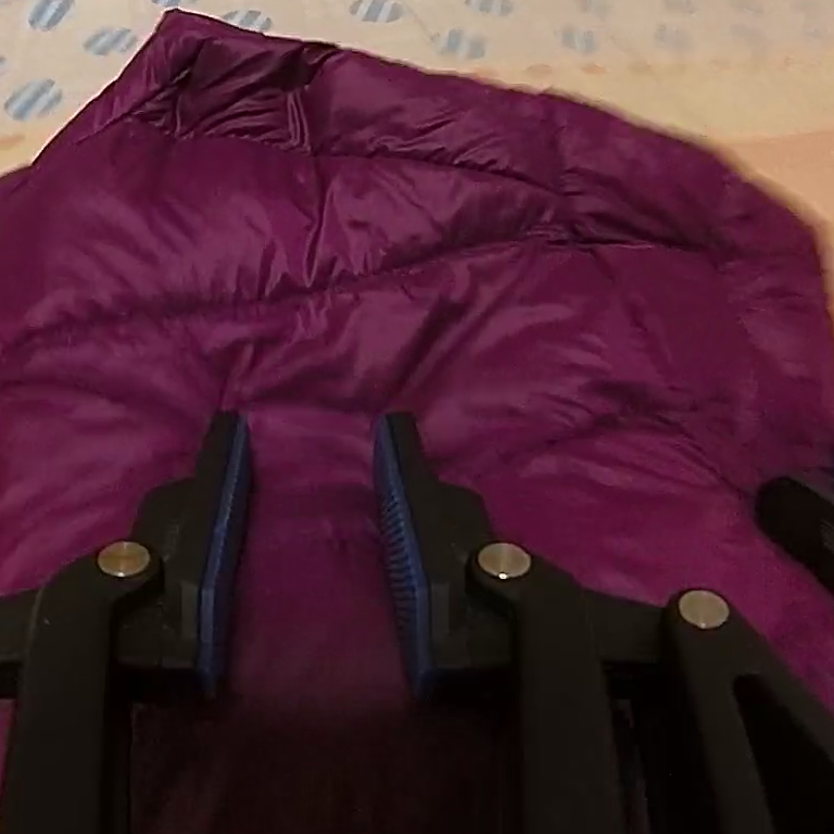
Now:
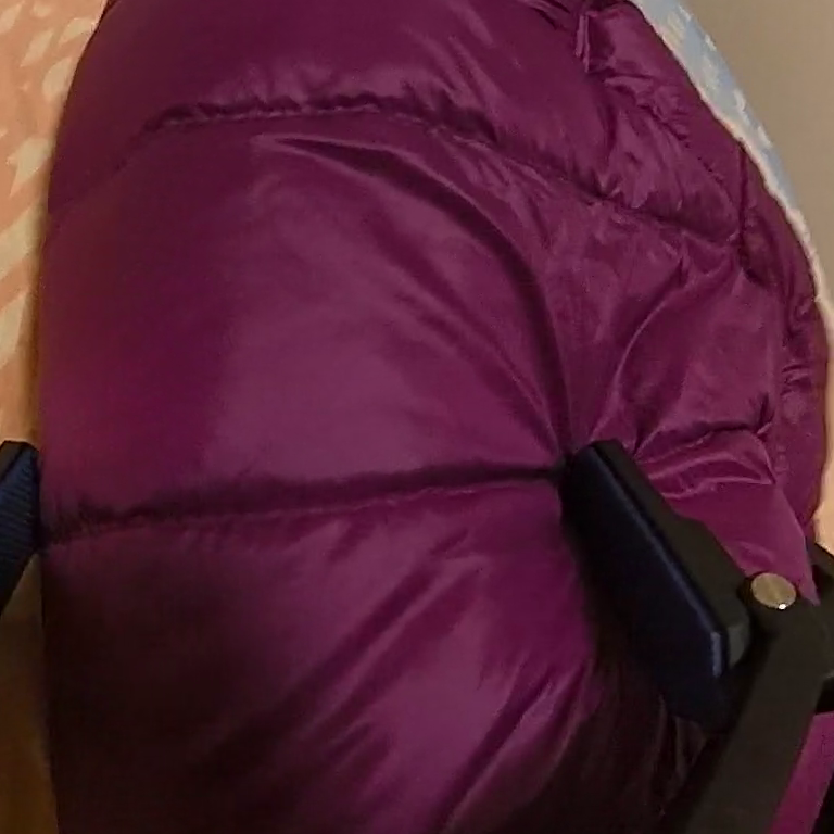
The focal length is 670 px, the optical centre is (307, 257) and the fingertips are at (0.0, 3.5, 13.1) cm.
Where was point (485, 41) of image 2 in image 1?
[129, 225]
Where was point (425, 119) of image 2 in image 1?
[82, 327]
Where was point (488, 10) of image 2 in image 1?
[140, 188]
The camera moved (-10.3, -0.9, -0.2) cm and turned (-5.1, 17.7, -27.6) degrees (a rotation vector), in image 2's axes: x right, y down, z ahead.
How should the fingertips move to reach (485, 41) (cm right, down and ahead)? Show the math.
Match in image 1: (129, 225)
Lens distortion: noticeable, but triangulation still works here
Corrected for the turn = (129, 225) rotated by (5.1, -17.7, 27.6) degrees = (-58, 13)
Disparity in x = -58 - 485 = -543 px
Pixels from centre = -58 - 307 = -365 px
Depth = (focal length * move right - pixels from centre * move ahead) / disparity = (670 * (-10.3) - (-365) * (-0.2)) / (-543) = (-6901 - 73) / (-543) = -6974 / (-543) = 12.8 cm
Right of the camera: about 3.6 cm
Down from the camera: about -4.4 cm
Offset = (right, down, depth) - fingertips = (3.6, -4.4, 12.8) - (0.0, 3.5, 13.1) = (3.6, -7.9, -0.3) cm
Between the fingers? no
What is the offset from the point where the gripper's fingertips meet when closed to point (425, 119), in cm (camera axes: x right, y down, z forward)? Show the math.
Match in image 1: (82, 327)
Lens distortion: small
Corrected for the turn = (82, 327) rotated by (5.1, -17.7, 27.6) degrees = (-170, 89)
Disparity in x = -170 - 425 = -595 px
Pixels from centre = -170 - 307 = -477 px
Depth = (focal length * move right - pixels from centre * move ahead) / disparity = (670 * (-10.3) - (-477) * (-0.2)) / (-595) = (-6901 - 95.4) / (-595) = -6996.4 / (-595) = 11.8 cm
Right of the camera = (x - centre x) * depth / focal length = (425 - 307) * 11.8 / 670 = 2.1 cm
Down from the camera = (y - centre y) * depth / focal length = (119 - 257) * 11.8 / 670 = -2.4 cm
Offset = (right, down, depth) - fingertips = (2.1, -2.4, 11.8) - (0.0, 3.5, 13.1) = (2.1, -5.9, -1.3) cm
Between the fingers? no
